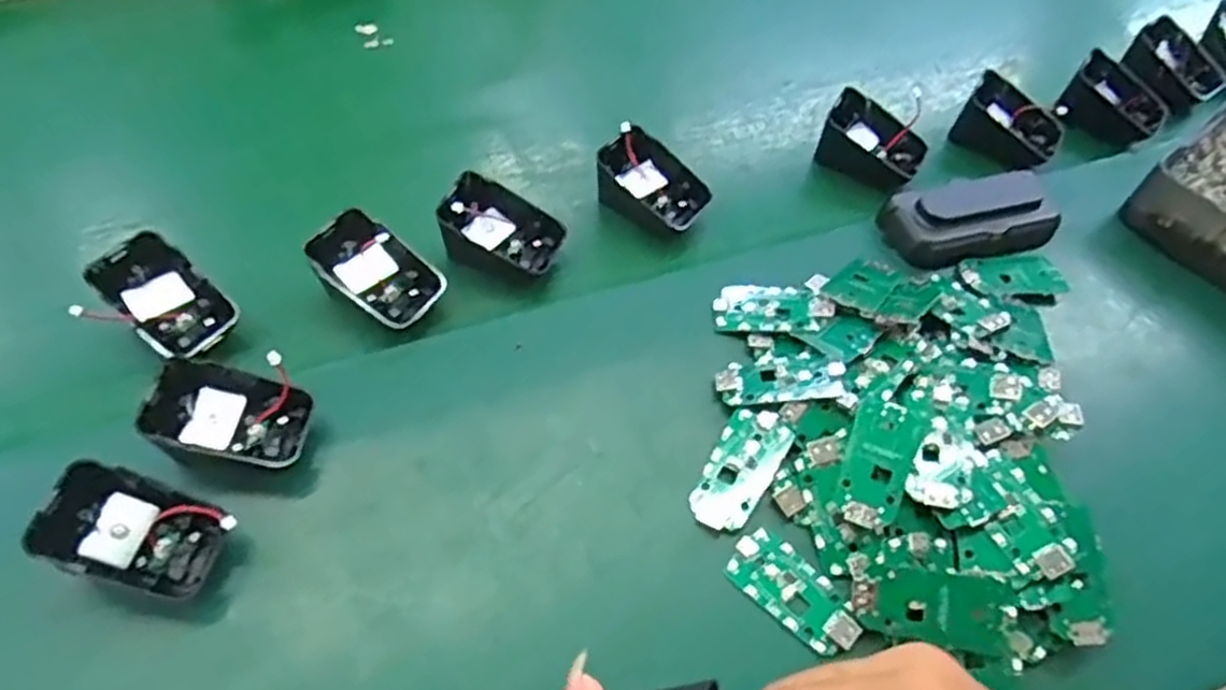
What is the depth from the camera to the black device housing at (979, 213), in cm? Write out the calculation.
Edges: (883, 237), (1052, 203)
True size across the line of sight ≈ 10.5 cm
Size in pixels = √((1052 − 883)² + (237 − 203)²) = 172 px
Focal length ≈ 820 px
Distance from the camera = focal length × true size / size in pixels = 820 × 10.5 / 172 = 50.1 cm
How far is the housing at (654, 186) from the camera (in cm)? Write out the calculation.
Edges: (598, 149), (693, 224)
True size across the line of sight ≈ 7.4 cm
Size in pixels = √((693 − 598)² + (224 − 149)²) = 121 px
Distance from the camera = focal length × true size / size in pixels = 820 × 7.4 / 121 = 50.1 cm
